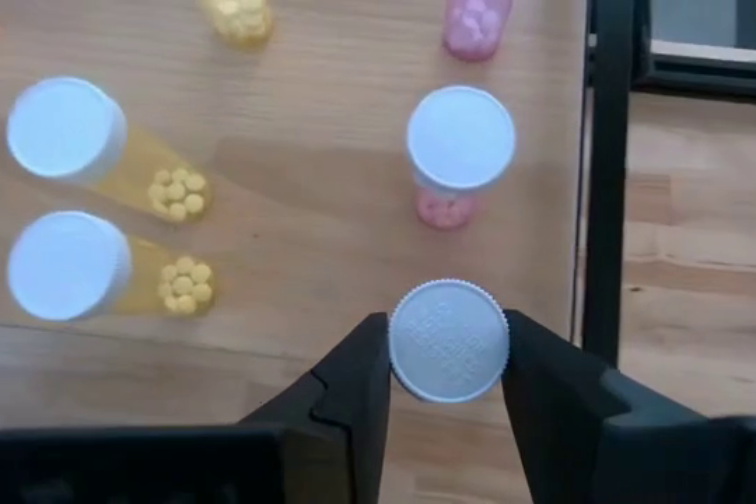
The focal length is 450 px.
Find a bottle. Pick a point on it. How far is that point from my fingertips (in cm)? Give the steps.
Where the fingertips would meet: pixel (449, 329), depth ≈ 10.9 cm
Bottle: pixel (77, 146), depth ≈ 11.2 cm
Ahead = object depth − fingertip depth = 11.2 − 10.9 = 0.3 cm
Right of the fingertips ≈ -9.3 cm
Down from the fingertips ≈ -4.5 cm
Straight-line distance = √(ahead² + right² + down²) = √(0.3² + (-9.3)² + (-4.5)²) = 10.3 cm
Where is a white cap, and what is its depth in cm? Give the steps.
Pixel: (70, 256)
Edge pixels: (69, 212), (69, 319)
Span in pixels = 319 − 212 = 107 px
Actual span ≈ 2.7 cm
Depth = focal length × actual span / span in pixels = 450 × 2.7 / 107 = 11.4 cm
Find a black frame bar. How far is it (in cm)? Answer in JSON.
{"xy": [683, 76], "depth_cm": 32.1}
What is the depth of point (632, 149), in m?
0.328
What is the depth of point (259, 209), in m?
0.173
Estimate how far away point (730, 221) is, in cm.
31.9
